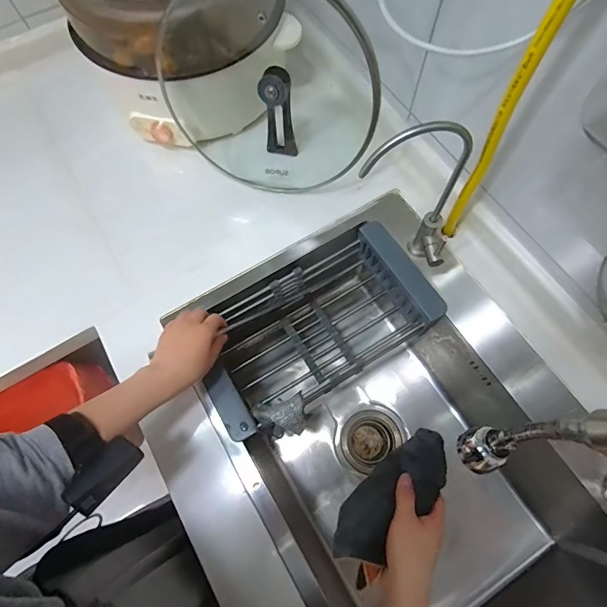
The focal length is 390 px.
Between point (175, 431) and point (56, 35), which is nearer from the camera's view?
point (175, 431)

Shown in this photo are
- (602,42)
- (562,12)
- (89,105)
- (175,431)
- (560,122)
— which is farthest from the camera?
(89,105)

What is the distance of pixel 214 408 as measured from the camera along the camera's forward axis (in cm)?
55.8

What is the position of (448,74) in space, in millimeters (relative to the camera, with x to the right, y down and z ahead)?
(198, -314, 536)

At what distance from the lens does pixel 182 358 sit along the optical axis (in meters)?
0.484

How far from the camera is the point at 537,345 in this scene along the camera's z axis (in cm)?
58.9

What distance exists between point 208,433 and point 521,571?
55.7 cm

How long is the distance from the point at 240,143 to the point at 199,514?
607 millimetres

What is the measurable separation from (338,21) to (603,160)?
49.2 cm

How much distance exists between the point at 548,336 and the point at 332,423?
1.278ft

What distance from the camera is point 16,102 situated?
2.608 feet

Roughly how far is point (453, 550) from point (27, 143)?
109.0 centimetres

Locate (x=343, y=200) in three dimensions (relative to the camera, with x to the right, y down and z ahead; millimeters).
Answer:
(69, -176, 672)

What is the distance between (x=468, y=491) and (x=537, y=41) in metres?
0.664

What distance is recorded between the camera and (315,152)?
72.2cm

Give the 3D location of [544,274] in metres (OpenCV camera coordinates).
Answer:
(0.346, -0.042, 0.564)

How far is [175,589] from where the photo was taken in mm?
441

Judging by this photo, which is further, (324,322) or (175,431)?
(324,322)

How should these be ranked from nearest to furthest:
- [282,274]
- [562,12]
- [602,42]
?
[562,12]
[602,42]
[282,274]

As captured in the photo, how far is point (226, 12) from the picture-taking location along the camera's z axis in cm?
56.2

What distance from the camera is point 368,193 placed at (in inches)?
26.69

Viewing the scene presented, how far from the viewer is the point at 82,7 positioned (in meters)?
0.554

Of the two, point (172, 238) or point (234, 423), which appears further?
point (172, 238)
